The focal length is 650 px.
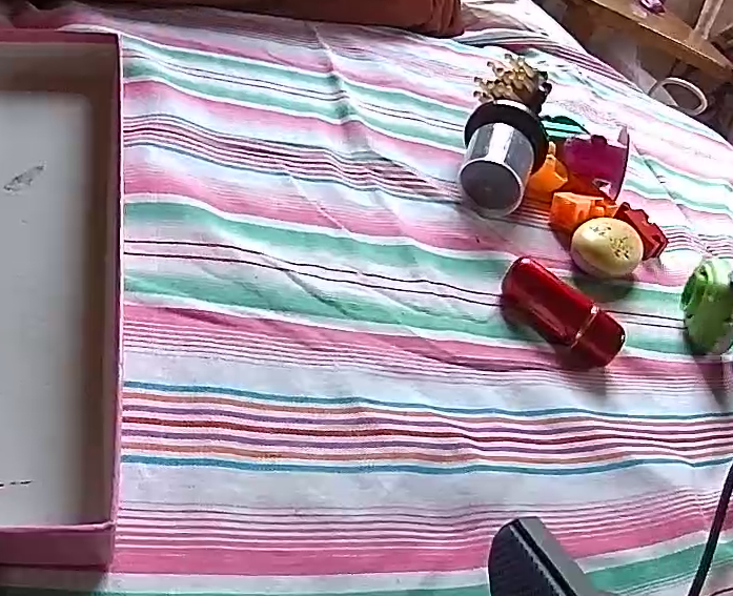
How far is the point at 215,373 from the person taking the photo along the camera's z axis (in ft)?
0.773

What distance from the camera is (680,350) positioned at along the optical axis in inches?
14.98

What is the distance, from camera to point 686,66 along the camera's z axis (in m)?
1.197

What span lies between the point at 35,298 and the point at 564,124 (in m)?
0.412

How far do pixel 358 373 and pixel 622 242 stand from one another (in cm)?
22.1

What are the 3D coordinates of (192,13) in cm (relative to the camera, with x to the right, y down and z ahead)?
(-12.7, -22.7, 46.3)

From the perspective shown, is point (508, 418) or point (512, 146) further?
point (512, 146)

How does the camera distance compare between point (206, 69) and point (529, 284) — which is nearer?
point (529, 284)

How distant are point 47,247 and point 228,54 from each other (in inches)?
9.60

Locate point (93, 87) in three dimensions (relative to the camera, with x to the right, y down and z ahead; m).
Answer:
(-0.151, -0.124, 0.333)

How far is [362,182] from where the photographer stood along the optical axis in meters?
0.371

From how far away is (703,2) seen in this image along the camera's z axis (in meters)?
1.488

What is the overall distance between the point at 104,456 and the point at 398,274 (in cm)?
17.6

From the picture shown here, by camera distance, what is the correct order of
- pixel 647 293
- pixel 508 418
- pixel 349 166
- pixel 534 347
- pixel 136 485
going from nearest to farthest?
pixel 136 485
pixel 508 418
pixel 534 347
pixel 349 166
pixel 647 293

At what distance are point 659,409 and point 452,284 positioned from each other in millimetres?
137

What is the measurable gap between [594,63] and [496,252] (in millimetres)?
506

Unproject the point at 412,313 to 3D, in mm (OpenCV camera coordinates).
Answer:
(22, 7, 304)

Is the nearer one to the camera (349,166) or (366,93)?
(349,166)

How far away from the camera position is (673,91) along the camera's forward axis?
113.4 cm

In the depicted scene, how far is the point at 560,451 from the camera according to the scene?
27.7 cm

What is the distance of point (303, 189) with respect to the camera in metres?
0.345

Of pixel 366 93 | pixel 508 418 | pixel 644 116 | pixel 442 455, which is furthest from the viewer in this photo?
pixel 644 116

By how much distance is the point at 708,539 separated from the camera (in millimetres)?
273
